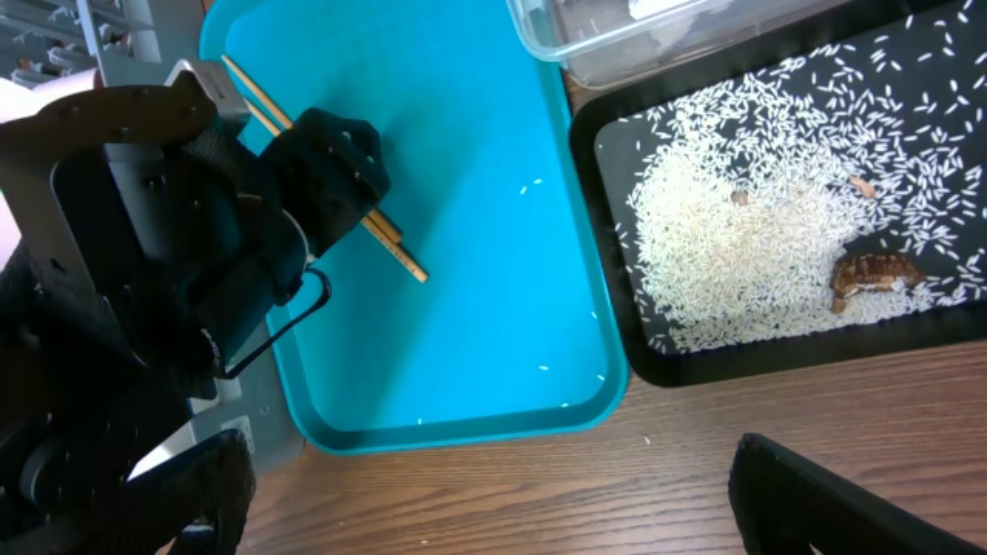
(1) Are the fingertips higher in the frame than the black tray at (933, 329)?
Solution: No.
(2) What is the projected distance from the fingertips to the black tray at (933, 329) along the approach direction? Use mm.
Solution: 172 millimeters.
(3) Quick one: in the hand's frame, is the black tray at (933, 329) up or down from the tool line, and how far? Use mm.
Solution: Down by 73 millimeters.
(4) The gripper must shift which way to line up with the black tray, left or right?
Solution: Right.
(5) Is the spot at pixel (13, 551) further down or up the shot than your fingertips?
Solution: Down.
